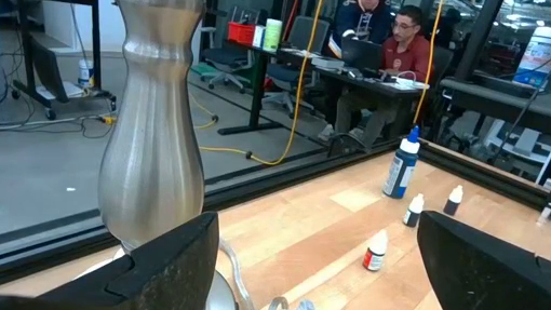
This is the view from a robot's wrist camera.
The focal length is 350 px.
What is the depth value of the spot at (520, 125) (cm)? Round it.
97 cm
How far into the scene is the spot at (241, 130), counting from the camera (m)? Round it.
2.94 m
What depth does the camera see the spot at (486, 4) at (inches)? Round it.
40 in
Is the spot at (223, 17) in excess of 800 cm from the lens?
No
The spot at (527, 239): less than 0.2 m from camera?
No
